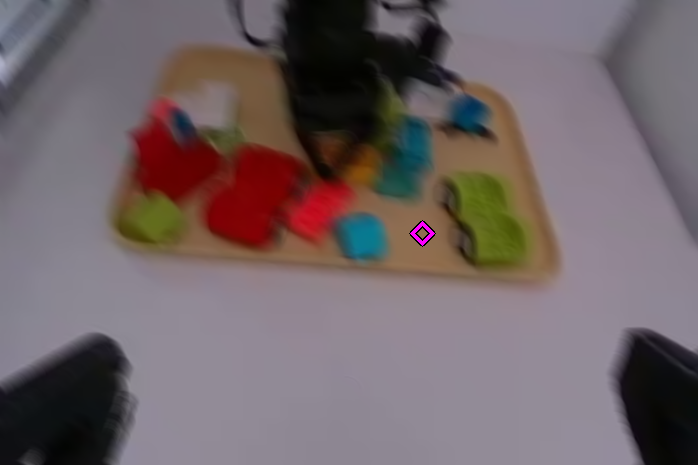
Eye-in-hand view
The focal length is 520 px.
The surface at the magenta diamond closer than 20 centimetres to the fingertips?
nope
